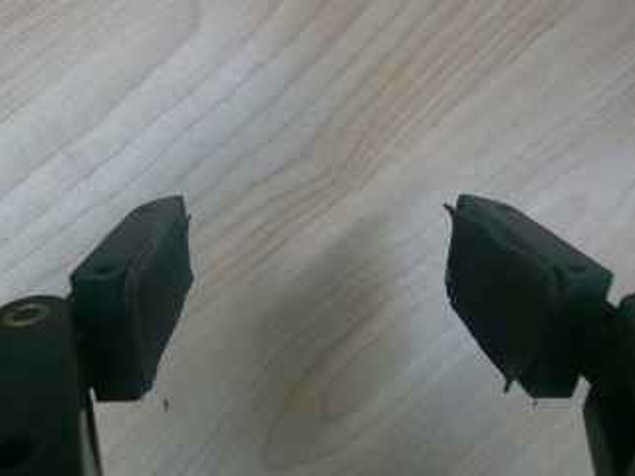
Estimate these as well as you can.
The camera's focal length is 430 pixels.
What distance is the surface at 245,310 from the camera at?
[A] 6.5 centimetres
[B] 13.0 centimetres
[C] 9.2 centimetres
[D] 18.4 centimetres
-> [B]
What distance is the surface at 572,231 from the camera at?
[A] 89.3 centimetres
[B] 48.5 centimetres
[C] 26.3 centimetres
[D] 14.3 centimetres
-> [D]
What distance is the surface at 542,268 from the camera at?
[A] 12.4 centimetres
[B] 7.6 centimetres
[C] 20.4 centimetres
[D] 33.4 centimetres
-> [B]
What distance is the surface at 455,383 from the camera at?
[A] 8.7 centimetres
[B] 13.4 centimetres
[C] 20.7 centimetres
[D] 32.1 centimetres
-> [B]
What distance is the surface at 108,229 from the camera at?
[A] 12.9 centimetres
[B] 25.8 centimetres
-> [A]
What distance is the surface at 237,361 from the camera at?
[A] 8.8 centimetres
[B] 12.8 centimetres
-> [B]
